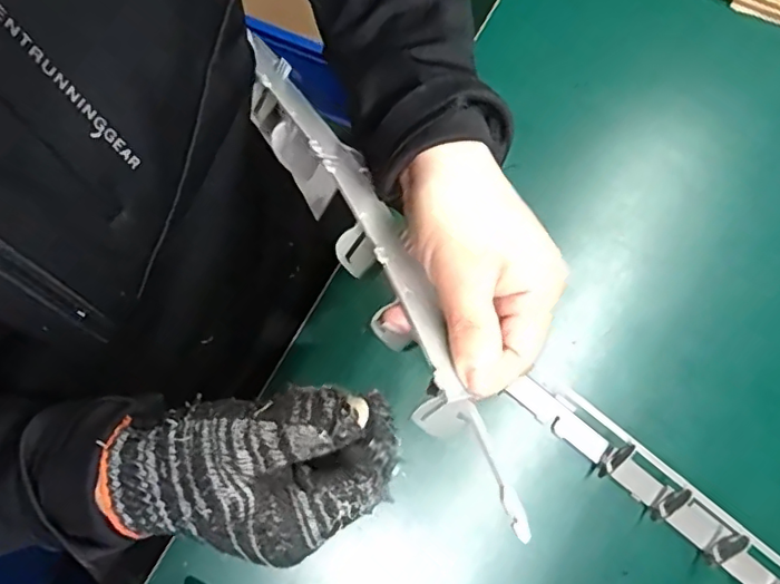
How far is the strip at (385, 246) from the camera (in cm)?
30.3
